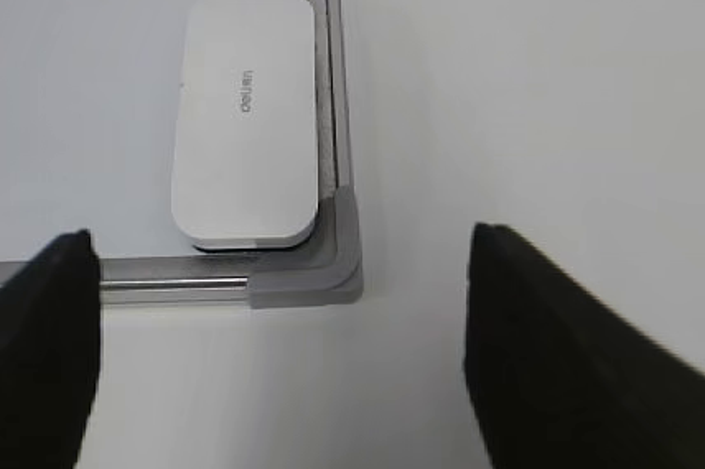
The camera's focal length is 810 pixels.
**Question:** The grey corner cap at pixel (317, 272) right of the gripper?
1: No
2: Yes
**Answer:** 2

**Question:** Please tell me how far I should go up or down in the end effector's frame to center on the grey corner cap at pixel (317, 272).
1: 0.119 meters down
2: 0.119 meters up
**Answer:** 1

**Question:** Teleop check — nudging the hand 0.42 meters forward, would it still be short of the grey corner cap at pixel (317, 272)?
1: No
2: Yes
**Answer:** 1

